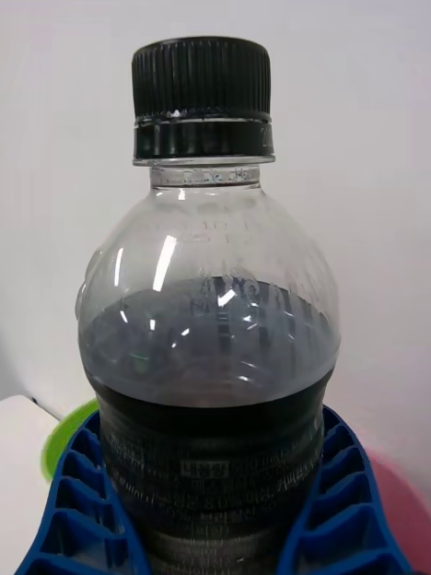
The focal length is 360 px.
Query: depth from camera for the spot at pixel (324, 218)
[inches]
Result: 10.4 inches
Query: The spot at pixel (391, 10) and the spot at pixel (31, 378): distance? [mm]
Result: 873 millimeters
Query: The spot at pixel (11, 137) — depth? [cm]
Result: 52.3 centimeters
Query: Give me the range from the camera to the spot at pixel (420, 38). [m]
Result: 0.202 meters
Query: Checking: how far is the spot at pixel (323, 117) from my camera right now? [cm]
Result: 24.5 centimeters
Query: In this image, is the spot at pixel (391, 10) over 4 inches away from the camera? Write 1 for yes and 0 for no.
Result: 1
